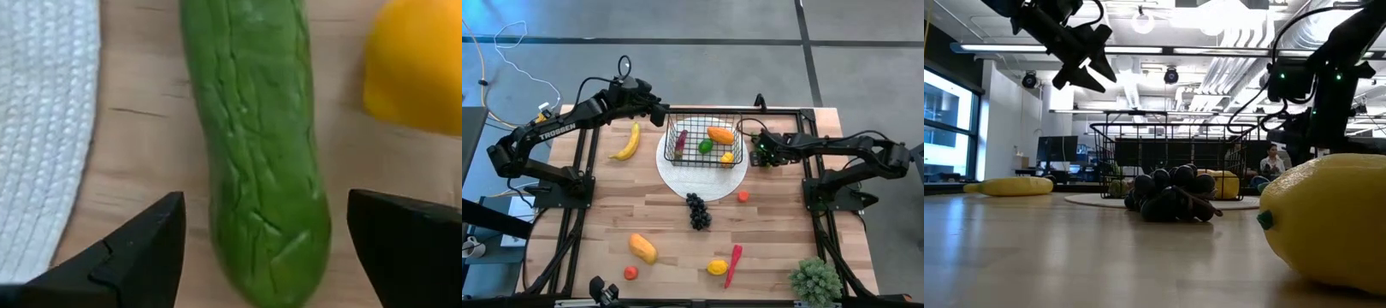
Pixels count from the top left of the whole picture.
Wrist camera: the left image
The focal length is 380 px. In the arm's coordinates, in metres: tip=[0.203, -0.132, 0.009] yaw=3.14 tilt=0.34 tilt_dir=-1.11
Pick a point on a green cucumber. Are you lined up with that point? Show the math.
Green cucumber: at (254, 106)
Going straight down, the gripper lands at: (270, 205)
Offset right in the image ≈ -0.003 m
Offset up in the image ≈ 0.028 m
Image right, in the arm's axes = (cos(yaw), sin(yaw)) = (cos(3.14), sin(3.14)) = (-1.000, 0.002)
Image up, in the arm's axes = (-sin(yaw), cos(yaw)) = (-0.002, -1.000)
Move = offset right · image right + offset up · image up = -0.003 · (-1.000, 0.002) + 0.028 · (-0.002, -1.000) = (0.003, -0.028) m
Target = tip + move = (0.203, -0.132) + (0.003, -0.028) = (0.206, -0.160) m
Length of the move = √(0.003² + (-0.028)²) = 0.028 m
Lined up (within 0.02 m)? 0.028 ≥ 0.02, so no
